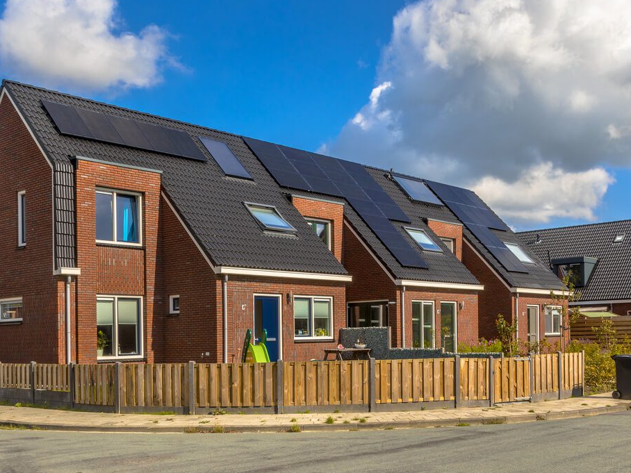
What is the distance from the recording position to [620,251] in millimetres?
47970

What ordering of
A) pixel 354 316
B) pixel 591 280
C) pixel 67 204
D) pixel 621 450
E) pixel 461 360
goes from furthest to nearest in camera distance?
pixel 591 280, pixel 354 316, pixel 67 204, pixel 461 360, pixel 621 450

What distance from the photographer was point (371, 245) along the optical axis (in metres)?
28.3

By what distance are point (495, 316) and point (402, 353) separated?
11896 mm

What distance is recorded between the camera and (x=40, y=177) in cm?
2182

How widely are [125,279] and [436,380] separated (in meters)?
9.70

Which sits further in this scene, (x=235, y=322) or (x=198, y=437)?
(x=235, y=322)

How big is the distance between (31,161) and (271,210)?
25.8ft

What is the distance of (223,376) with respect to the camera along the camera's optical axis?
53.5ft

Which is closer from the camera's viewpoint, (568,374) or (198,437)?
(198,437)

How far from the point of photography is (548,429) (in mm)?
14520

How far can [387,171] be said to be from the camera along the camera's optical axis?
122 feet

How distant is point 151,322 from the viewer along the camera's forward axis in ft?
74.1

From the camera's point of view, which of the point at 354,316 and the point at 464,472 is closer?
the point at 464,472

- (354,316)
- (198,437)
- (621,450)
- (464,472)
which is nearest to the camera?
(464,472)

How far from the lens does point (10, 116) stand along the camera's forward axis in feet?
76.8

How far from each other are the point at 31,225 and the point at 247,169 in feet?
28.4

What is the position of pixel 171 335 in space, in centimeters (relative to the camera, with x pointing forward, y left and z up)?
(2273, 420, -290)

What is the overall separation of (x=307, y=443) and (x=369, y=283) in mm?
15618

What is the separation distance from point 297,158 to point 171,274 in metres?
10.1

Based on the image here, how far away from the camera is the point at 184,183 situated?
24402mm

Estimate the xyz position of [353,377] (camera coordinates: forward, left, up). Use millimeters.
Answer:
(16695, -810, -3018)

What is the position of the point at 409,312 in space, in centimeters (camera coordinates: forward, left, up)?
(2781, -335, -272)
